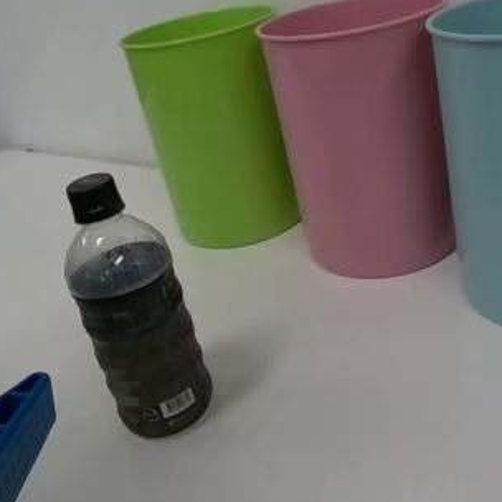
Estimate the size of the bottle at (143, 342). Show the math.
Real size ~ 18.6 cm
Endpoints: (88, 175), (174, 433)
Apparent size = sqrt((174 - 88)**2 + (433 - 175)**2) = 272 px
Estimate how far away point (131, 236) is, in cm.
40.9
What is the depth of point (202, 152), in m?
0.64
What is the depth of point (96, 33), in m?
0.90
